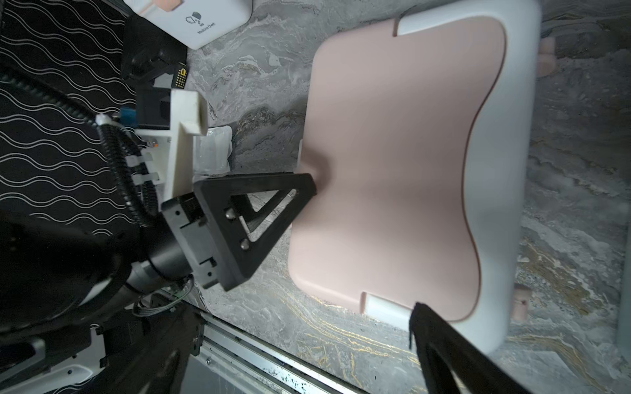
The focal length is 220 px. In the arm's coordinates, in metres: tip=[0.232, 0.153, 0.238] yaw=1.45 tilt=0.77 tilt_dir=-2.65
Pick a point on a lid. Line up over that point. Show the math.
Lid: at (392, 170)
Spot straight below the gripper: (367, 274)
Offset right in the picture ≈ 0.025 m
Offset up in the picture ≈ 0.080 m
Picture right, in the arm's axes = (cos(yaw), sin(yaw)) = (cos(1.45), sin(1.45)) = (0.121, 0.993)
Picture up, in the arm's axes = (-sin(yaw), cos(yaw)) = (-0.993, 0.121)
Move = offset right * picture right + offset up * picture up = 0.025 * (0.121, 0.993) + 0.080 * (-0.993, 0.121) = (-0.076, 0.035) m
Target = tip + move = (0.232, 0.153) + (-0.076, 0.035) = (0.156, 0.188) m
Length of the move = sqrt((-0.076)^2 + 0.035^2) = 0.084 m
Already lined up (within 0.02 m)? 0.084 >= 0.02, so no
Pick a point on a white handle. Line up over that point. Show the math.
White handle: at (494, 170)
Spot straight below the gripper: (367, 274)
Offset right in the picture ≈ 0.088 m
Offset up in the picture ≈ 0.073 m
Picture right, in the arm's axes = (cos(yaw), sin(yaw)) = (cos(1.45), sin(1.45)) = (0.121, 0.993)
Picture up, in the arm's axes = (-sin(yaw), cos(yaw)) = (-0.993, 0.121)
Move = offset right * picture right + offset up * picture up = 0.088 * (0.121, 0.993) + 0.073 * (-0.993, 0.121) = (-0.062, 0.096) m
Target = tip + move = (0.232, 0.153) + (-0.062, 0.096) = (0.170, 0.249) m
Length of the move = sqrt((-0.062)^2 + 0.096^2) = 0.114 m
Already lined up (within 0.02 m)? 0.114 >= 0.02, so no
